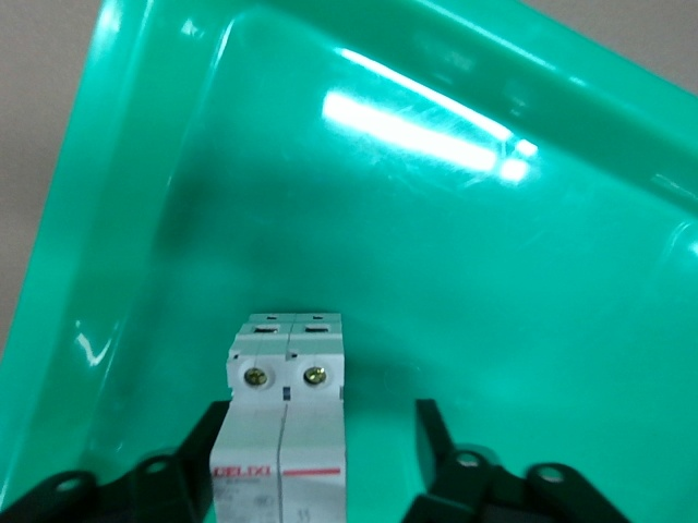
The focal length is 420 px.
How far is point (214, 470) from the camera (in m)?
0.110
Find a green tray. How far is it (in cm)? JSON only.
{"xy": [492, 274], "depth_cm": 16.5}
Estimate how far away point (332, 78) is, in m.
0.146
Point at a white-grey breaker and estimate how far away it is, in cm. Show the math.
Position in the image: (280, 426)
Opposite edges: (225, 417), (344, 417)
Apparent span = 344 - 225 = 119 px
Real span ≈ 3.5 cm
Distance = focal length · real span / apparent span = 420 · 3.5 / 119 = 12.4 cm
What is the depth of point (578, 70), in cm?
12.1
